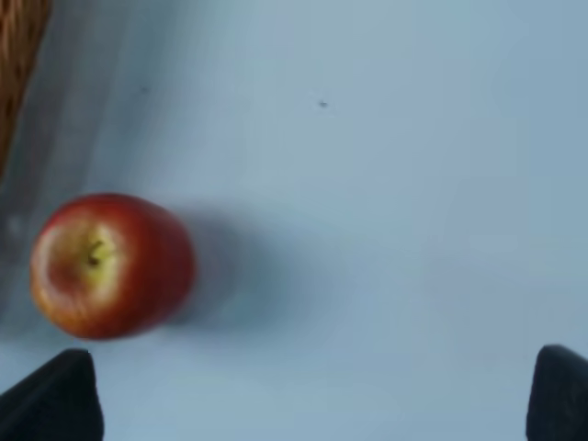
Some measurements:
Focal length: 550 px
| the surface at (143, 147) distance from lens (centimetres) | 34 |
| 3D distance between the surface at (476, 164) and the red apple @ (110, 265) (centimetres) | 21 |
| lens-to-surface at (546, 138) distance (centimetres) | 31 |
